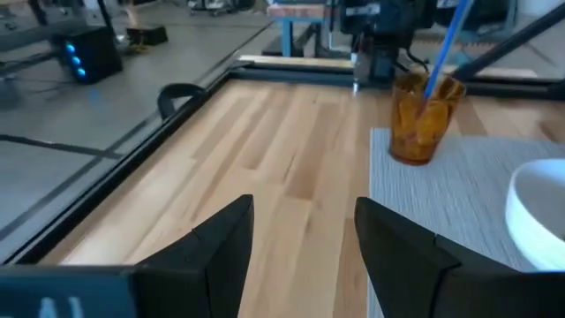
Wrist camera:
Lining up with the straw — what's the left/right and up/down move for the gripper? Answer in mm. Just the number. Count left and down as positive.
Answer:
(-155, -43)
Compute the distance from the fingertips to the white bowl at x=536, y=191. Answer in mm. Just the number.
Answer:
341
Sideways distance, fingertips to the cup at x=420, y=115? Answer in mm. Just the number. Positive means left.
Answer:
-164
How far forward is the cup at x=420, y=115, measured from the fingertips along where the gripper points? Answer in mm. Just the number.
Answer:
269
